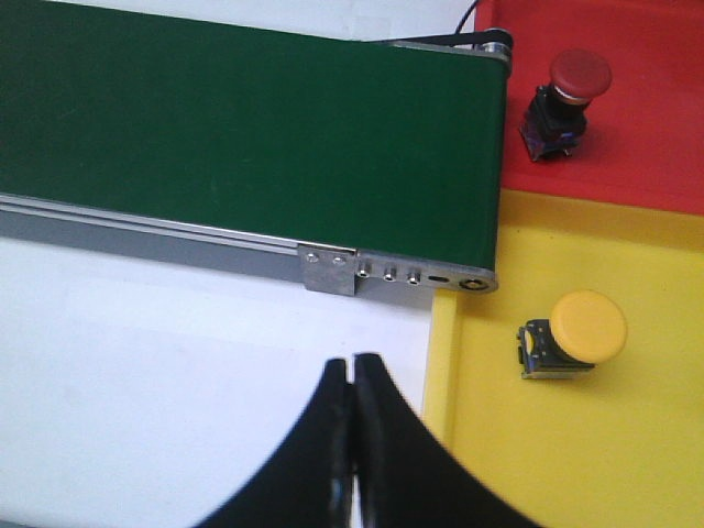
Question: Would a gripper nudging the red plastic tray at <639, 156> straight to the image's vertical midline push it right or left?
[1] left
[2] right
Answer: [1] left

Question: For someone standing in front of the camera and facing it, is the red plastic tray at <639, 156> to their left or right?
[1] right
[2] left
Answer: [2] left

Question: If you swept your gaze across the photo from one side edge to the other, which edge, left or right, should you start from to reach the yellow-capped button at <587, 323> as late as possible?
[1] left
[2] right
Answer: [1] left

